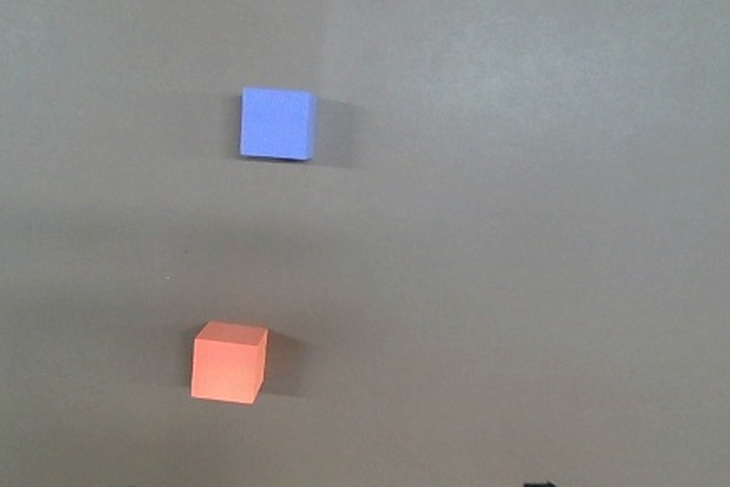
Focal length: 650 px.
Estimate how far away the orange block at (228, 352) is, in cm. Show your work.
True size ~ 7.8 cm
Endpoints: (223, 401), (232, 324)
Size in the image = sqrt((232 - 223)**2 + (401 - 324)**2) = 78 px
Depth = focal length * true size / size in the image = 650 * 7.8 / 78 = 65.0 cm
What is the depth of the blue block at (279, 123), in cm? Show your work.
True size ~ 6.5 cm
Endpoints: (242, 121), (314, 126)
Size in the image = sqrt((314 - 242)**2 + (126 - 121)**2) = 72 px
Depth = focal length * true size / size in the image = 650 * 6.5 / 72 = 58.7 cm
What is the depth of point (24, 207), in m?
0.665
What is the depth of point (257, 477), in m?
0.717
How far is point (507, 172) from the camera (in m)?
0.644
